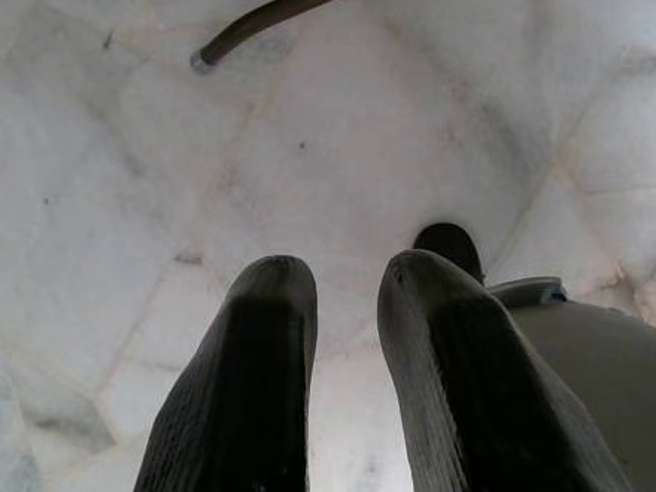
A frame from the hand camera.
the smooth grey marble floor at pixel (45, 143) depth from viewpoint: 73.6cm
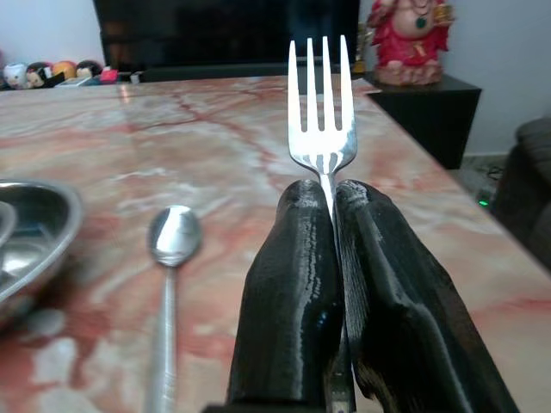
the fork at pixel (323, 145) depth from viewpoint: 12.2cm
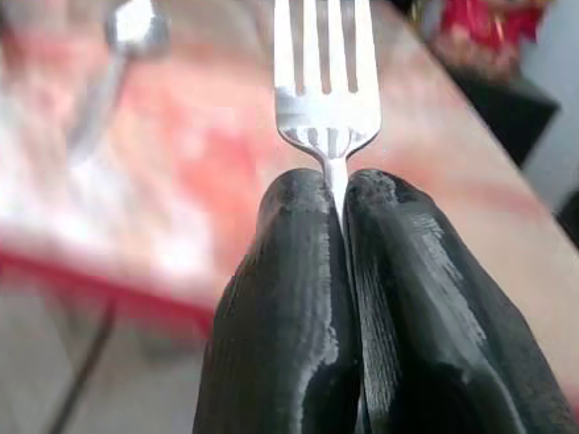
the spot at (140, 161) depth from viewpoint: 23.0cm
